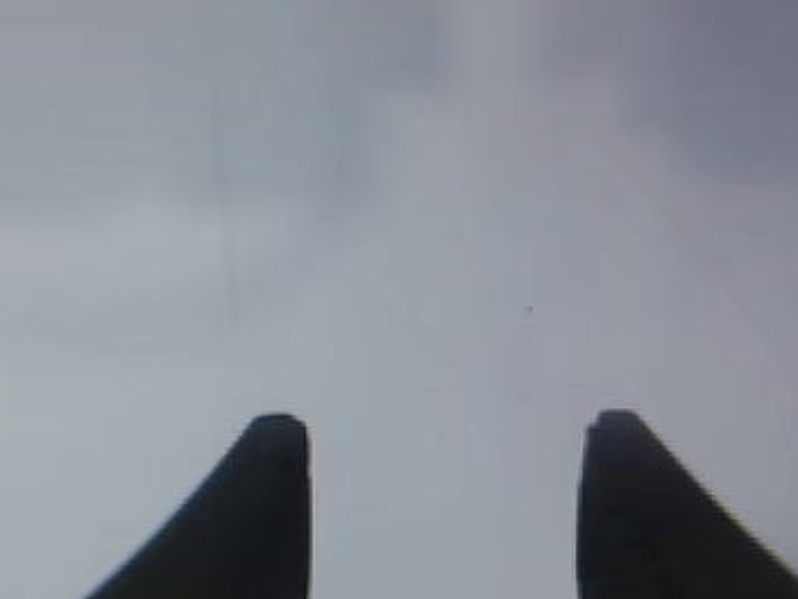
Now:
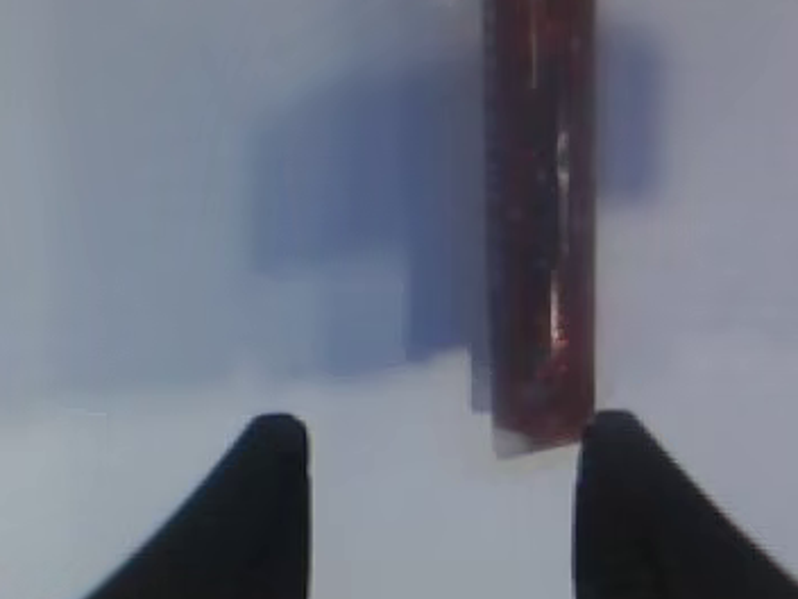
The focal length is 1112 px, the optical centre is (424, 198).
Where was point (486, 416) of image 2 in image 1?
out of view
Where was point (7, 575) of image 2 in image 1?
[701, 446]
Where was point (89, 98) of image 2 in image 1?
[773, 145]
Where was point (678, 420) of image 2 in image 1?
out of view
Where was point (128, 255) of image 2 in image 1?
[787, 241]
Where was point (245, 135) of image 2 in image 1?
out of view
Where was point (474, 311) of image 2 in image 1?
out of view
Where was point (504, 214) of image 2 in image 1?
out of view
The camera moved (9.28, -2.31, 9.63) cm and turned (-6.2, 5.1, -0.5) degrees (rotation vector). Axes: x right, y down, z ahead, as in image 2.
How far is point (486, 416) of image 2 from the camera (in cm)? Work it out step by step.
In image 1: out of view, so can't triangulate
Estimated depth ≈ 15.5 cm
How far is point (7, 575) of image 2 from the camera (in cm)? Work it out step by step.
In image 1: (701, 446)
Lens distortion: small
Corrected for the turn = (701, 446) rotated by (6.2, -5.1, 0.5) degrees = (592, 321)
Parallax in x = 592 - 7 = 585 px
Pixels from centre = 592 - 424 = 168 px
Depth = (focal length * move right - pixels from centre * move ahead) / parallax = (1112 * 9.28 - 168 * 9.63) / 585 = (10319.36 - 1617.84) / 585 = 8701.52 / 585 = 14.9 cm
